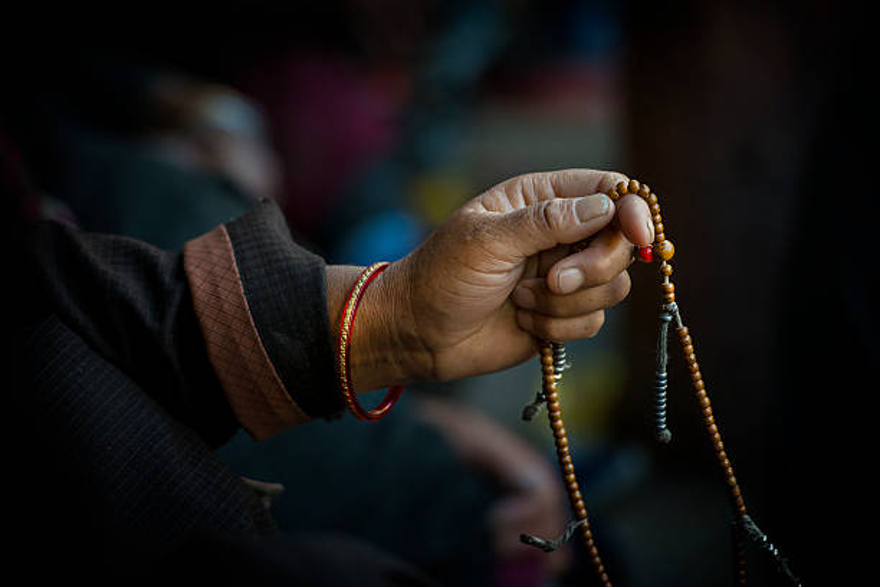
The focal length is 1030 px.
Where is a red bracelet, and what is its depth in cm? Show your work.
Location: (347, 347)
Endpoints: (364, 269), (364, 419)
Span in the image = 419 - 269 = 150 px
Actual span ≈ 7.0 cm
Depth = focal length · actual span / span in the image = 1030 · 7.0 / 150 = 48.1 cm
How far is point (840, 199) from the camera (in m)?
0.60
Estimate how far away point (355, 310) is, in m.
0.48
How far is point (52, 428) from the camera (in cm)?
43.6
